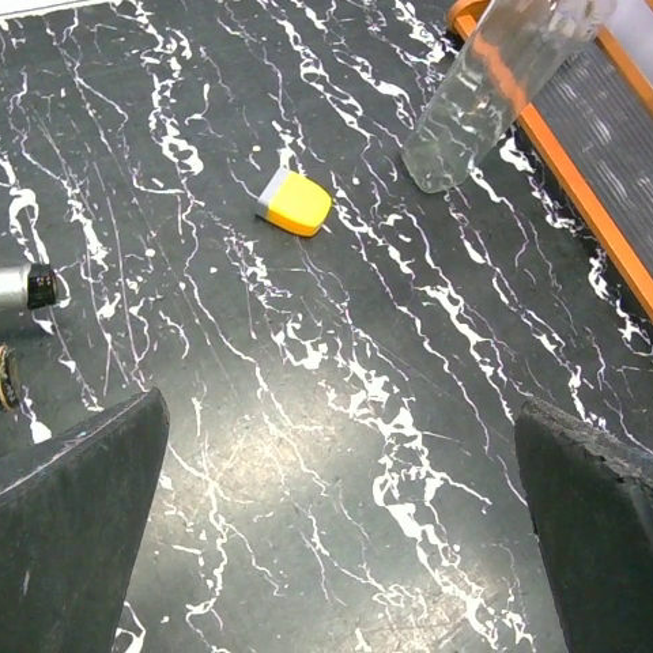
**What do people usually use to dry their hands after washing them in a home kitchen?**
a towel

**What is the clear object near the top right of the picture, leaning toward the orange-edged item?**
a clear bottle

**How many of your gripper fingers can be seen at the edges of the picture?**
two

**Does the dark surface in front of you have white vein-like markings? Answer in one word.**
Yes

**To grasp the small yellow block located at column 298, row 204, what opening width is needed? Answer in cm.**
5

